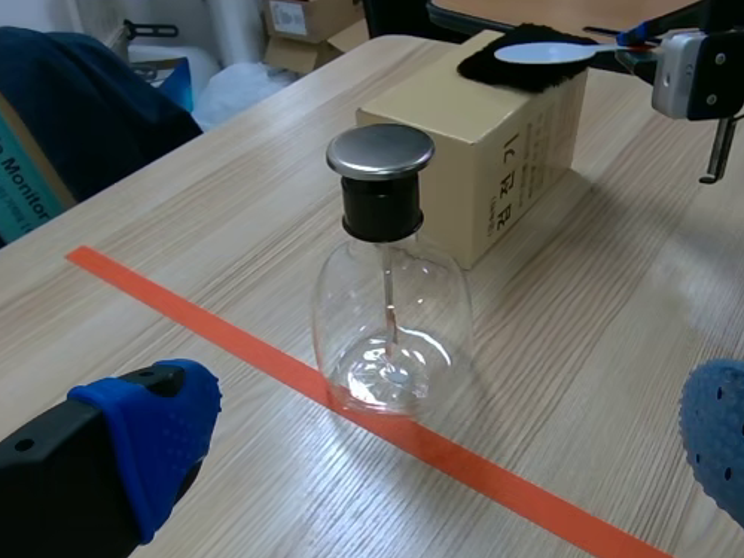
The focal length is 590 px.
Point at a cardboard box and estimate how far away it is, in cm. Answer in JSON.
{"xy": [505, 142], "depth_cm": 39.1}
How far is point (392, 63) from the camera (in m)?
0.70
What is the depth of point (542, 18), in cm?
76.7
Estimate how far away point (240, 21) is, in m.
2.25
